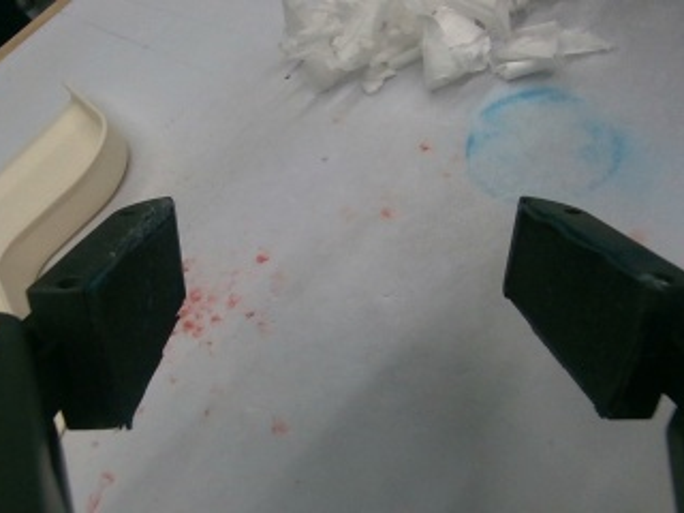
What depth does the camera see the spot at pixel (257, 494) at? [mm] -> The spot at pixel (257, 494) sits about 122 mm away.
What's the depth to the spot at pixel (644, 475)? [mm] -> About 101 mm.
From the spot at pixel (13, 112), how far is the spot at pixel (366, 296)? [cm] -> That's roughly 28.6 cm.
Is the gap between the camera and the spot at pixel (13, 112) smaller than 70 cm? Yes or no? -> Yes
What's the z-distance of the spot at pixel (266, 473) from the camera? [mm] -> The camera is 124 mm from the spot at pixel (266, 473).
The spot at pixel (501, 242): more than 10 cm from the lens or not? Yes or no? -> Yes
